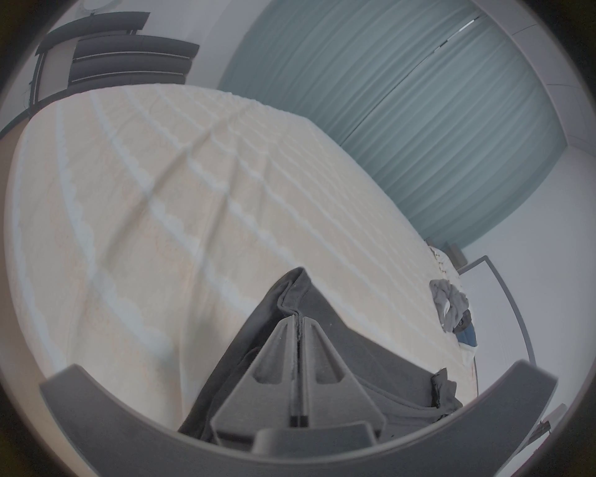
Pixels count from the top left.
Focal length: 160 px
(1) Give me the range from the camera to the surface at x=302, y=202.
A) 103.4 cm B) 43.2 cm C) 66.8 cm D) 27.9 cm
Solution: D
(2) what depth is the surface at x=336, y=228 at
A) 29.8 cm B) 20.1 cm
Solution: A
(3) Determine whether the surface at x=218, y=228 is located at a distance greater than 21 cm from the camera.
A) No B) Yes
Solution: A
